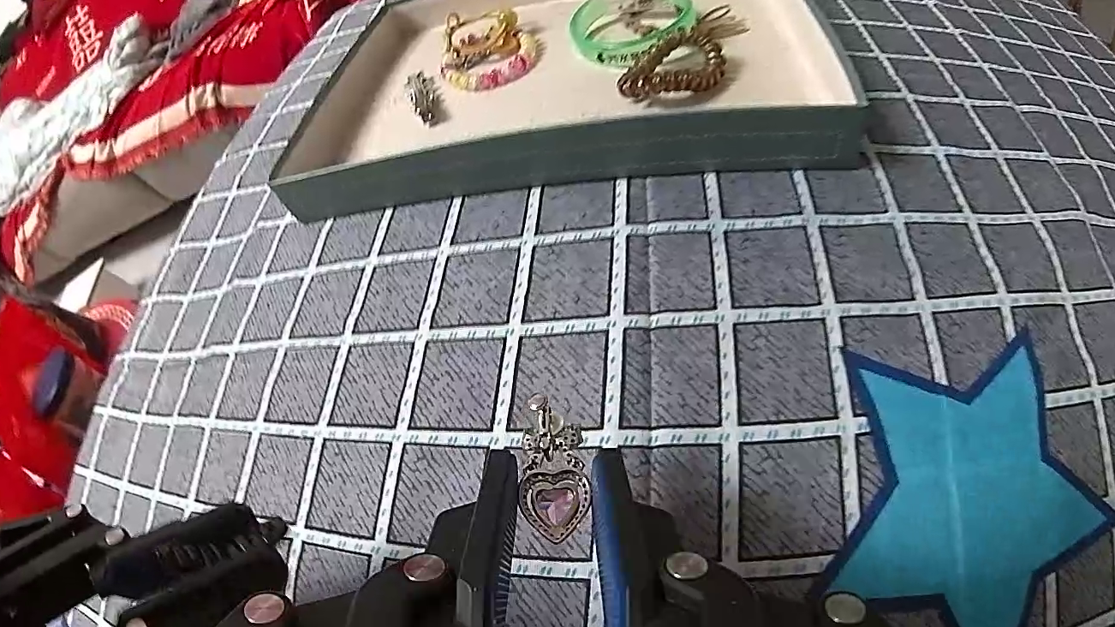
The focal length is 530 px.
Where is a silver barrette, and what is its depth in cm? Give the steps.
Position in the image: (557, 493)
Endpoints: (555, 413), (555, 543)
Apparent span = 543 - 413 = 130 px
Actual span: about 3.3 cm
Depth = focal length * actual span / apparent span = 530 * 3.3 / 130 = 13.5 cm
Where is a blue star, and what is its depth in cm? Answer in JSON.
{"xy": [975, 513], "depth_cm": 12.0}
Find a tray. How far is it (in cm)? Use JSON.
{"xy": [376, 130], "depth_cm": 29.4}
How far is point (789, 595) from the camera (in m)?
0.129
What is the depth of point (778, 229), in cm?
19.0
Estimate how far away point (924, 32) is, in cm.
23.5
